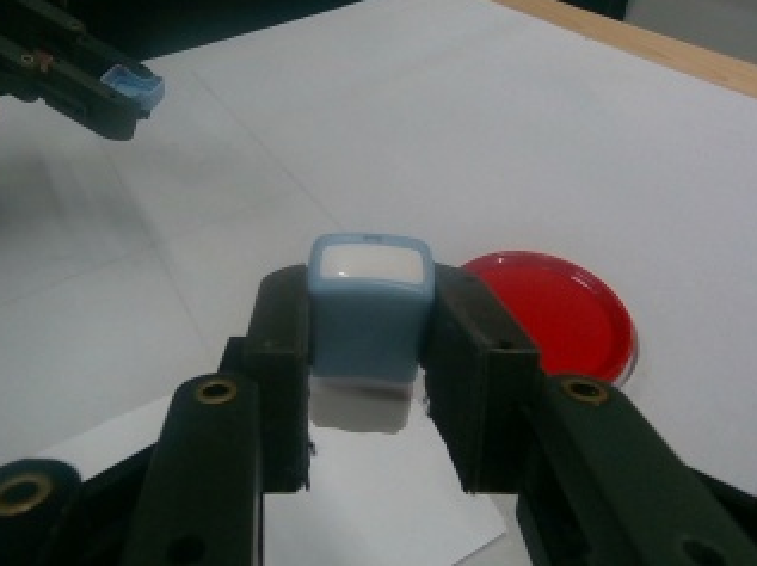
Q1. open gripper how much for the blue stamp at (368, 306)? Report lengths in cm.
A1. 2.1 centimetres

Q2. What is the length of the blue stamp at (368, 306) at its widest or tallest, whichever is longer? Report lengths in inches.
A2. 1.2 inches

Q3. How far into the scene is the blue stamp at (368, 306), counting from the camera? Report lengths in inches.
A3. 3.6 inches

